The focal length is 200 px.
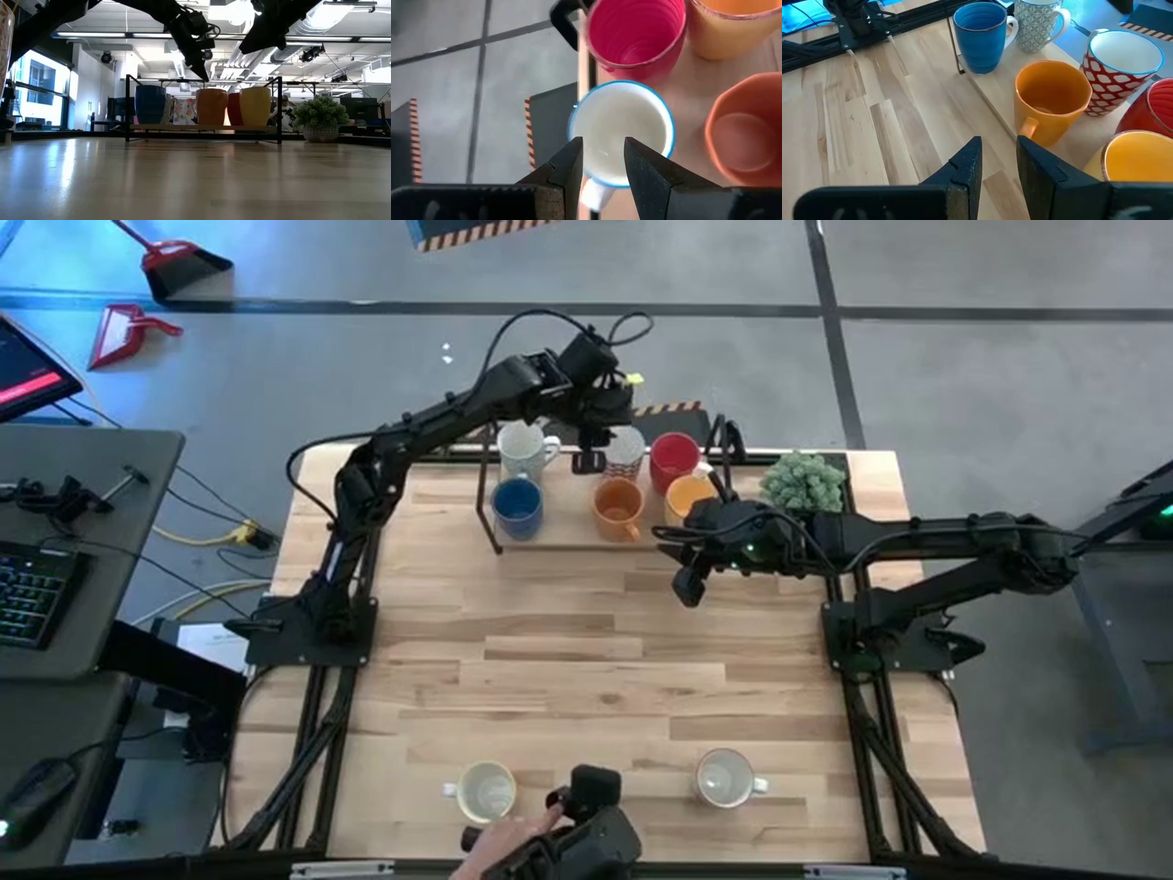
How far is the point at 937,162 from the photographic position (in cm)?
33.3

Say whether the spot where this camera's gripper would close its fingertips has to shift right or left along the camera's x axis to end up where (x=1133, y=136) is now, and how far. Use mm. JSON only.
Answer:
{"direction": "right", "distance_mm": 134}

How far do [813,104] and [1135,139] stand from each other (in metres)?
0.56

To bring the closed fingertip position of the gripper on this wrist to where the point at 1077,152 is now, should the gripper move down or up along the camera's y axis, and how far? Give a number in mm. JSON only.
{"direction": "down", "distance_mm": 42}

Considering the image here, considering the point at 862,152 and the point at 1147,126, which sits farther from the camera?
the point at 862,152

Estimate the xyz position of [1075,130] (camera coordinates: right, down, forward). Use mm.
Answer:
(144, 32, 302)

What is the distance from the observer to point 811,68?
49.2 centimetres

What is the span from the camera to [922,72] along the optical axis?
0.46 metres

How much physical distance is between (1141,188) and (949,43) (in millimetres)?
532

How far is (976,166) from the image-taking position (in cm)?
7.2

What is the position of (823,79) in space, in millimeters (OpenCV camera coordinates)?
(-374, -72, 466)

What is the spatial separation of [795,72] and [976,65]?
1.546 ft

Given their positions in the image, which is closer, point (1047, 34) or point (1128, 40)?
point (1128, 40)

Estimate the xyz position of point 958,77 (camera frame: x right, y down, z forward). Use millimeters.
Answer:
(-51, -74, 445)

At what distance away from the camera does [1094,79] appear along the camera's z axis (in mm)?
251

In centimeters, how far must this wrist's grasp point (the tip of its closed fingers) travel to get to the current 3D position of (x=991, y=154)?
23.3

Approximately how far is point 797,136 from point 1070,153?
49.0cm

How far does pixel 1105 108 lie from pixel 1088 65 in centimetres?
7.5

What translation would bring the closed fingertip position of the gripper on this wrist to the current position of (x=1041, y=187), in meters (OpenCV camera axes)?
(0.011, 0.010, -0.037)

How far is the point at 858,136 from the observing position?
371 mm

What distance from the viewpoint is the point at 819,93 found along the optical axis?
44.1cm

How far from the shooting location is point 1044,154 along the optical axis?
0.267ft

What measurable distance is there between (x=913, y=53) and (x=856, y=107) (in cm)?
18.9

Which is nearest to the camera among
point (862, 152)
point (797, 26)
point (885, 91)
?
point (862, 152)

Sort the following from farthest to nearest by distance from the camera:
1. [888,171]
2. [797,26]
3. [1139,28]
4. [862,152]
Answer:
[1139,28] → [797,26] → [862,152] → [888,171]

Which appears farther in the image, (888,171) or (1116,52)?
(888,171)

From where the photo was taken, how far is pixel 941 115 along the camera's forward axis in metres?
0.39
